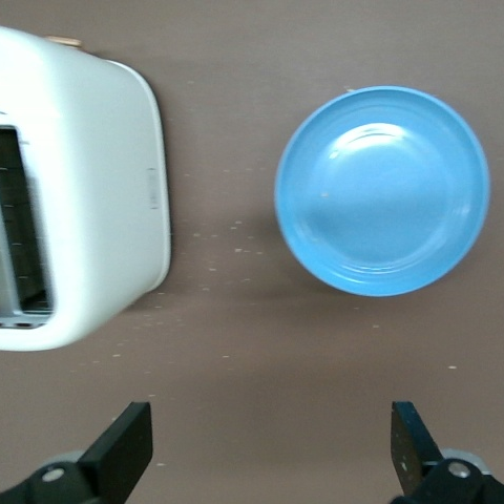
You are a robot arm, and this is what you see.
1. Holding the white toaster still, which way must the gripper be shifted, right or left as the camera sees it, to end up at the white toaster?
Left.
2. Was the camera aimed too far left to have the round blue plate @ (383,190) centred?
Yes.
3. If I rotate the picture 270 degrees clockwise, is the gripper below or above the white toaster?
Above.
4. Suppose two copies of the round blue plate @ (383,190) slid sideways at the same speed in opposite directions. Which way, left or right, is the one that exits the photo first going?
Right.
